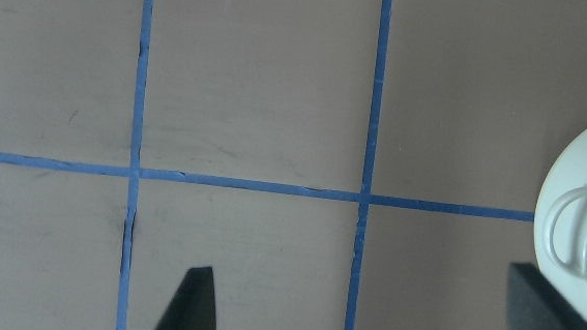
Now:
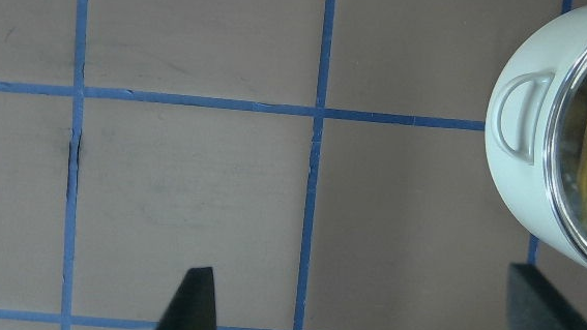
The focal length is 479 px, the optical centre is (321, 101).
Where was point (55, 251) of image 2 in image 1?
[108, 323]
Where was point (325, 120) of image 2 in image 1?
[370, 206]
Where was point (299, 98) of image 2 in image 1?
[345, 184]
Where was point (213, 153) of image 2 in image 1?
[260, 235]
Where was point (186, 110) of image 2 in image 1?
[235, 193]
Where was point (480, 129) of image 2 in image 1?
[529, 221]
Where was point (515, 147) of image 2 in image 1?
[566, 261]
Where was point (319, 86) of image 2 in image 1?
[365, 173]
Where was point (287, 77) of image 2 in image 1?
[333, 163]
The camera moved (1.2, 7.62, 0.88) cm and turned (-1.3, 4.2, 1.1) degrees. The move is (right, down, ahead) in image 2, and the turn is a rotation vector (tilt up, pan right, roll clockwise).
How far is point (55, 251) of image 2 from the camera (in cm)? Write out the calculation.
Match in image 1: (108, 323)
Lens distortion: small
Corrected for the turn = (108, 323) rotated by (1.3, -4.2, -1.1) degrees = (71, 322)
Parallax in y = 322 - 251 = 71 px
Pixels from centre = 322 - 101 = 221 px
Depth = (focal length * move down - pixels from centre * move ahead) / parallax = (479 * 7.62 - 221 * 0.88) / 71 = (3649.98 - 194.48) / 71 = 3455.5 / 71 = 48.7 cm
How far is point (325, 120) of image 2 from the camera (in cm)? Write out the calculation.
Match in image 1: (370, 206)
Lens distortion: small
Corrected for the turn = (370, 206) rotated by (1.3, -4.2, -1.1) degrees = (336, 194)
Parallax in y = 194 - 120 = 74 px
Pixels from centre = 194 - 101 = 93 px
Depth = (focal length * move down - pixels from centre * move ahead) / parallax = (479 * 7.62 - 93 * 0.88) / 74 = (3649.98 - 81.84) / 74 = 3568.14 / 74 = 48.2 cm
